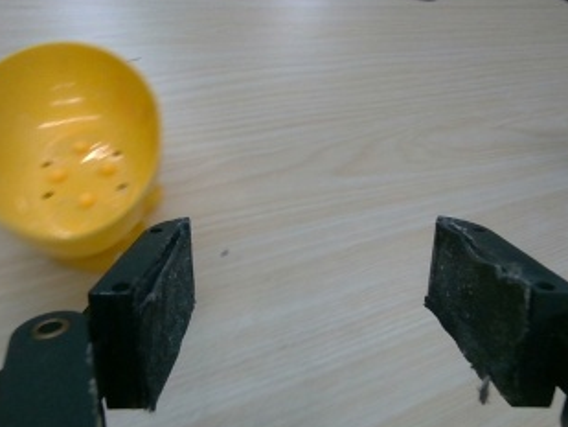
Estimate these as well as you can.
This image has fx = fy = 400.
Of the two, the spot at pixel (339, 92) and the bowl seen at (61, 146), which is closest to the camera? Use a full sentence.
Between the spot at pixel (339, 92) and the bowl seen at (61, 146), the one that comes first in depth is the bowl seen at (61, 146).
Find the depth of the spot at pixel (173, 242). Use a full sentence.
The spot at pixel (173, 242) appears at a camera distance of 9.0 centimetres.
What's the camera depth reading for the spot at pixel (484, 140)? Use a full sentence.
From the viewpoint of this photo, the spot at pixel (484, 140) is 30.8 centimetres away.
Using depth, how far is the bowl seen at (61, 146) from the spot at pixel (375, 227)? Use a full sentence.
The segment joining the bowl seen at (61, 146) and the spot at pixel (375, 227) has a length of 17.1 centimetres.
In this image, is the spot at pixel (271, 346) over 24 centimetres away from the camera?
No.
Distance from camera to the spot at pixel (188, 418): does it exceed 8 centimetres?
Yes.
